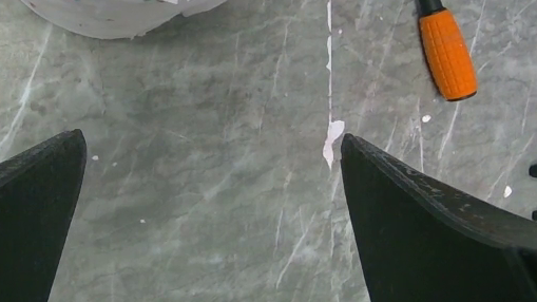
To get the orange-handled screwdriver at (446,52) out of the picture by the longest sideways route, do I slide it right or left?
left
Would the left arm have the shorter reach to the orange-handled screwdriver at (446,52), if arms stood at the photo's left and right edges?
no
